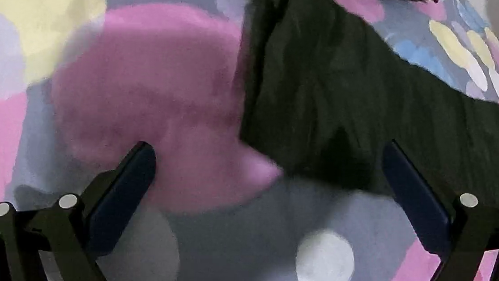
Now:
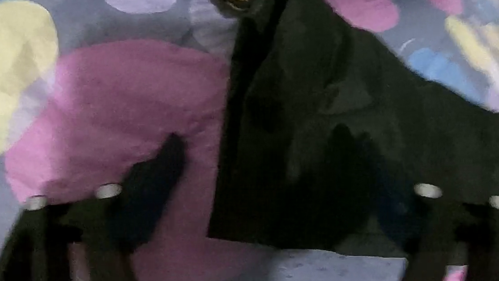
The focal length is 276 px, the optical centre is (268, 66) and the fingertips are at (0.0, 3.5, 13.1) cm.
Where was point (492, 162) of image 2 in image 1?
[471, 137]
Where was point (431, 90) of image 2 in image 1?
[413, 70]
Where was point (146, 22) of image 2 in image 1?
out of view
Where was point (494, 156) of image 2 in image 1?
[474, 132]
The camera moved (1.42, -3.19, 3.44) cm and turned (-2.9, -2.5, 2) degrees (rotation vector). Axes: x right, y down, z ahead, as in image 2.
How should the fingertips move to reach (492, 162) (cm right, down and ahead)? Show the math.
Match in image 1: (471, 137)
Lens distortion: too large to triangulate
Depth by eye ≈ 17.0 cm
Right of the camera ≈ 19.6 cm
Down from the camera ≈ 8.4 cm
Offset = (right, down, depth) - fingertips = (19.6, 8.4, 17.0) - (0.0, 3.5, 13.1) = (19.6, 4.9, 3.9) cm
Is that point where the fingertips would close? no
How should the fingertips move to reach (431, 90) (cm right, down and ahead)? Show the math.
Match in image 1: (413, 70)
Lens distortion: too large to triangulate
Depth by eye ≈ 18.6 cm
Right of the camera ≈ 12.6 cm
Down from the camera ≈ 1.8 cm
Offset = (right, down, depth) - fingertips = (12.6, 1.8, 18.6) - (0.0, 3.5, 13.1) = (12.6, -1.7, 5.5) cm
Is that point where the fingertips would close? no
